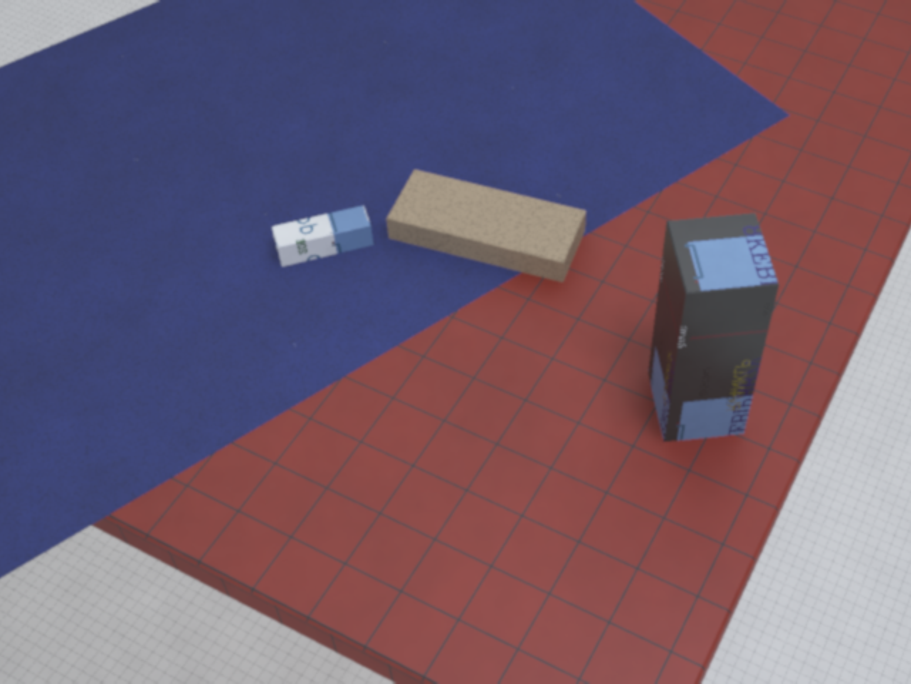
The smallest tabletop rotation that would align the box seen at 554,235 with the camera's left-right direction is 21°.
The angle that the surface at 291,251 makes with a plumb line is 2°.
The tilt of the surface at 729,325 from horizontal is 90°.
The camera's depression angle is 51°.
